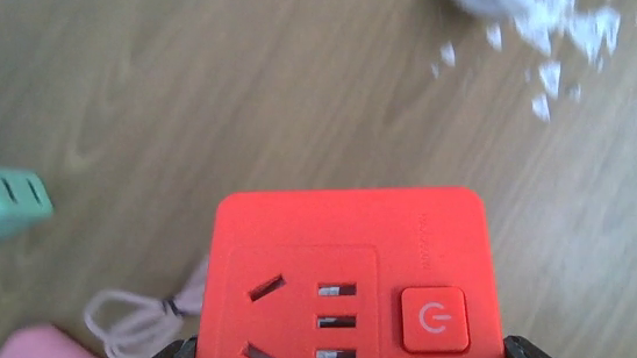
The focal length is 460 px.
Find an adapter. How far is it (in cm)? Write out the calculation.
Location: (350, 346)
Opposite edges: (200, 333), (501, 333)
Apparent size = 501 − 200 = 301 px
Real size ≈ 5.6 cm
Depth = focal length × real size / apparent size = 460 × 5.6 / 301 = 8.6 cm
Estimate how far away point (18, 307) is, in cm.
25.6
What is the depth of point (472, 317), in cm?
8.5
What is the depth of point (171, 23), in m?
0.26
